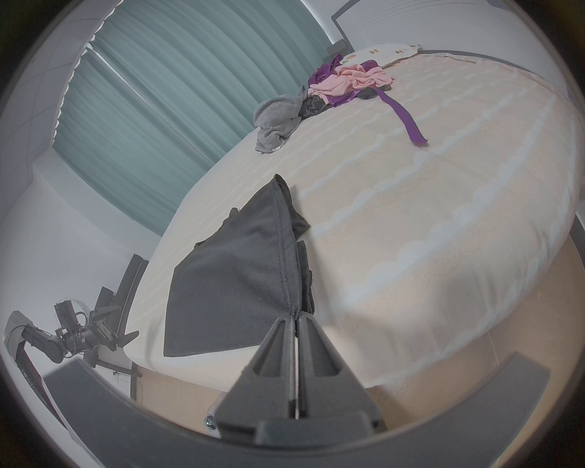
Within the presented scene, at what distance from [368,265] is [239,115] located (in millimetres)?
1743

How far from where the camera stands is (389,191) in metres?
0.14

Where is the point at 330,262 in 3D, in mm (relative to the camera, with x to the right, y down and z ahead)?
(34, 25, 135)

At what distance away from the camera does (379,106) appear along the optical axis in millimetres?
241

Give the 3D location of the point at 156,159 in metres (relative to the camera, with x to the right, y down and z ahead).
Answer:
(-1.552, -0.860, 1.352)

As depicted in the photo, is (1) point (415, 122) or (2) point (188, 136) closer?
(1) point (415, 122)

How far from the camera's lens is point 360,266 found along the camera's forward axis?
11.8 cm

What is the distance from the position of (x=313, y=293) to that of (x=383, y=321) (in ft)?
0.19

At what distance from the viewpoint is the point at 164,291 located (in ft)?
1.18

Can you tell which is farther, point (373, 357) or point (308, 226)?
point (308, 226)

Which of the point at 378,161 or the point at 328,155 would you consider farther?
the point at 328,155

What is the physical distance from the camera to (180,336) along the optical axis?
0.17 meters

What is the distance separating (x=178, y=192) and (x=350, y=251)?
2.26 metres

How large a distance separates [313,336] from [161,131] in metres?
2.08

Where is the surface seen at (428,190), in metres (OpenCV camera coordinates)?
(0.122, -0.039, 0.112)

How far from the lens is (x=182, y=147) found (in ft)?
4.43

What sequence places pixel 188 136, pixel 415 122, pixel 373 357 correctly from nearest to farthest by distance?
pixel 373 357
pixel 415 122
pixel 188 136

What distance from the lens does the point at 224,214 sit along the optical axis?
1.169ft

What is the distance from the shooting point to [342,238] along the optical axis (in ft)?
0.47

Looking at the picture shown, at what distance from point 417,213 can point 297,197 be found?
151 mm

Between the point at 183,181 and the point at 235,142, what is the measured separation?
816mm

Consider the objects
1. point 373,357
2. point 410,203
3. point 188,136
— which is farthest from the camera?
point 188,136

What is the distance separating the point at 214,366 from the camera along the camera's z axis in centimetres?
14.1
